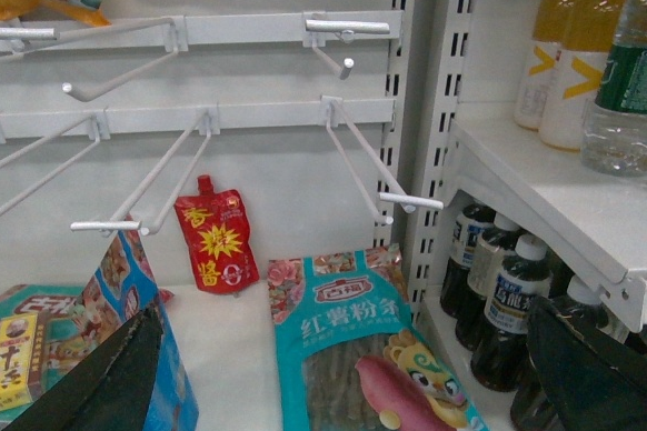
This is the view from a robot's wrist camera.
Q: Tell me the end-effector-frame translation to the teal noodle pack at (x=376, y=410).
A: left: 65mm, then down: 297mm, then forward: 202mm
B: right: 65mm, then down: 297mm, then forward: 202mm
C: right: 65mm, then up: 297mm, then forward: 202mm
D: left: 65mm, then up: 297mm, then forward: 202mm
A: B
